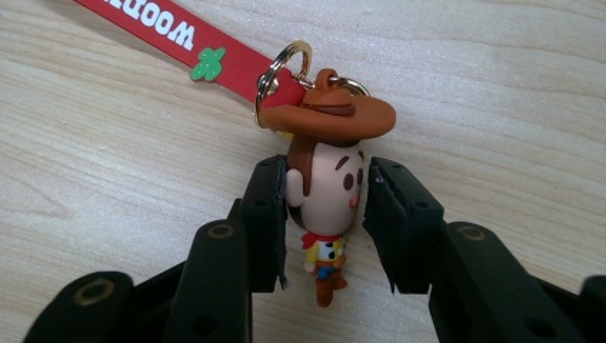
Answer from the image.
Give me the depth of the surface at (97,39). [mm] Roughly is fine.
115 millimetres
Give me the range from the camera to the red strap located at (172,36). [mm] Roughly is fine.
108 millimetres
how far the red strap located at (172,36) from the surface at (97,39)
[mm] Roughly is fine.
31 millimetres
How far does the surface at (182,96) lie from the point of view of this shot in mm? Roughly is fine.
116 millimetres
Estimate how far from the lens the surface at (383,195) is. [mm] Roughly is fine.
84 millimetres
